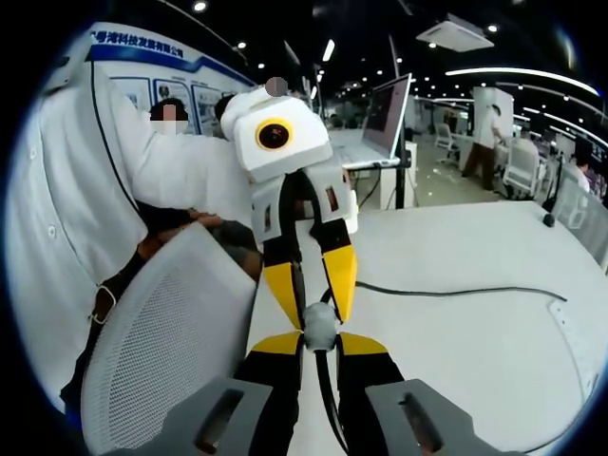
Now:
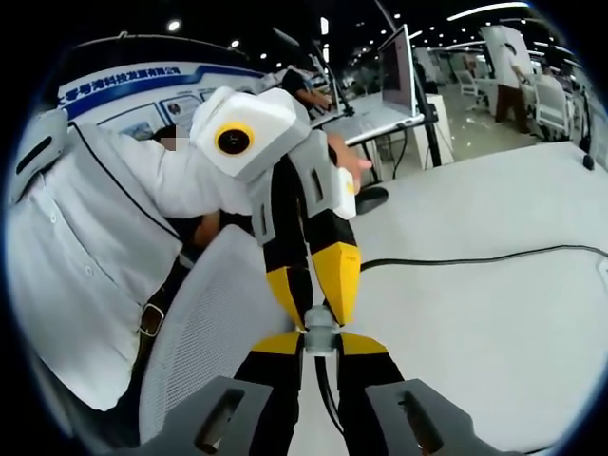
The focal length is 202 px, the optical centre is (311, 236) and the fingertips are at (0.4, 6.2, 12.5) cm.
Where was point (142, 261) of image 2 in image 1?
[109, 239]
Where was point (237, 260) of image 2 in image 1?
[194, 261]
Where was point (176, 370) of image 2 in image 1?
[121, 367]
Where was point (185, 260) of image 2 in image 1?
[142, 250]
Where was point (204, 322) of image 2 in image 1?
[155, 319]
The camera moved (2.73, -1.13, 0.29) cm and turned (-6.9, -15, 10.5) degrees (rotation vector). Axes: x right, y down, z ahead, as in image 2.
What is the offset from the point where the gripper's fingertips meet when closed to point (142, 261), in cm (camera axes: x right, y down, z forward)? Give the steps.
In image 1: (109, 239)
Lens distortion: too large to triangulate
Estimated depth ~ 19.6 cm
Right of the camera ~ -22.5 cm
Down from the camera ~ 3.3 cm
From the fingertips = (right, down, depth) - fingertips = (-22.5, 3.3, 19.6) - (0.4, 6.2, 12.5) = (-22.9, -2.9, 7.1) cm
Would the fingertips close on that exact spot? no
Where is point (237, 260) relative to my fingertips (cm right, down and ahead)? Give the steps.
In image 1: (194, 261)
Lens distortion: too large to triangulate
Estimated depth ~ 31.6 cm
Right of the camera ~ -12.3 cm
Down from the camera ~ 4.0 cm
From the fingertips = (right, down, depth) - fingertips = (-12.3, 4.0, 31.6) - (0.4, 6.2, 12.5) = (-12.7, -2.2, 19.1) cm
Would the fingertips close on that exact spot? no
